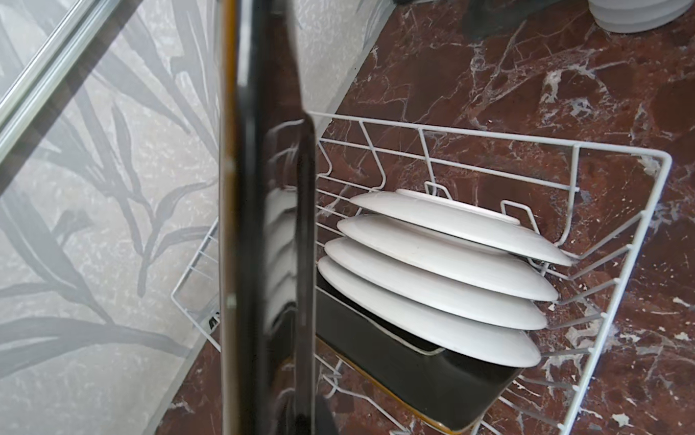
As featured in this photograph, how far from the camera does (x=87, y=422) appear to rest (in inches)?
18.52

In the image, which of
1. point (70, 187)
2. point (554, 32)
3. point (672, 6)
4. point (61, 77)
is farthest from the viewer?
point (554, 32)

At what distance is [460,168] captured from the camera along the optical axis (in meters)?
0.50

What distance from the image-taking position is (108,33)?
1.275 ft

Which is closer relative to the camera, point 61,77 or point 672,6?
point 61,77

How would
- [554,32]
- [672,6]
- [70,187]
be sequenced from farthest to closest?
[554,32] > [672,6] > [70,187]

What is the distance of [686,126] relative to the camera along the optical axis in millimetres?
416

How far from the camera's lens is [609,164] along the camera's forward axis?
0.43 m

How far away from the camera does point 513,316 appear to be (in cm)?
27.0

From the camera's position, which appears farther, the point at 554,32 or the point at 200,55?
the point at 554,32

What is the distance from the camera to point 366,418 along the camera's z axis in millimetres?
405

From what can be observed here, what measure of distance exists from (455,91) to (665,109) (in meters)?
0.23

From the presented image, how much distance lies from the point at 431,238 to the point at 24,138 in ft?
1.49

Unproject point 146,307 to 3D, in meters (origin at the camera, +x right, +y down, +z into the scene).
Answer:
(-0.325, 0.136, 0.507)

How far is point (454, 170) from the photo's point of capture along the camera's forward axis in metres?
0.51

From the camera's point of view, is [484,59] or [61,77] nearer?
[61,77]

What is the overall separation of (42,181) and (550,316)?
1.933ft

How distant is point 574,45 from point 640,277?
0.992 feet

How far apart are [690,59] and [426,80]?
0.29 metres

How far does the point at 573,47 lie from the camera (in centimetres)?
51.3

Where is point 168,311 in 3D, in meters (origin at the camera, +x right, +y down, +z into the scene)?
(-0.303, 0.148, 0.539)

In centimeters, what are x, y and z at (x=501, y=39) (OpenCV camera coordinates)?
(22.8, -25.6, 57.6)

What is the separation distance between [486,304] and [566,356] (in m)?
0.16
